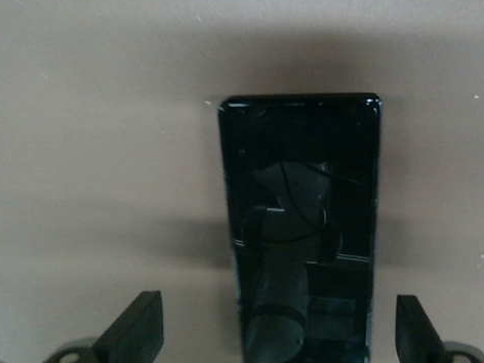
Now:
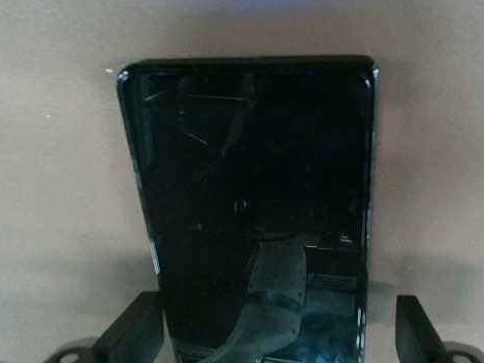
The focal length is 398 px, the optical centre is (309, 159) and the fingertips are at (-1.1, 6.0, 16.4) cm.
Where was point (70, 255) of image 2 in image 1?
[163, 222]
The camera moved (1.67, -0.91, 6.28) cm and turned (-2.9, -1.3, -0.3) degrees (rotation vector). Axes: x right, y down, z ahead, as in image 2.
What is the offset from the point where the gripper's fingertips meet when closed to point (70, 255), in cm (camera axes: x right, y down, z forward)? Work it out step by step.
In image 1: (163, 222)
Lens distortion: small
Without the rotation = (163, 222) rotated by (2.9, 1.3, 0.3) degrees = (174, 200)
Disparity in x = 174 - 70 = 104 px
Pixels from centre = 174 - 309 = -135 px
Depth = (focal length · move right - pixels from centre · move ahead) / disparity = (398 · 1.67 - (-135) · 6.28) / 104 = (664.66 - (-847.8)) / 104 = 1512.46 / 104 = 14.5 cm
Right of the camera = (x - centre x) · depth / focal length = (70 - 309) · 14.5 / 398 = -8.7 cm
Down from the camera = (y - centre y) · depth / focal length = (255 - 159) · 14.5 / 398 = 3.5 cm
From the fingertips = (right, down, depth) - fingertips = (-8.7, 3.5, 14.5) - (-1.1, 6.0, 16.4) = (-7.6, -2.5, -1.9) cm
Would the fingertips close on that exact spot? no
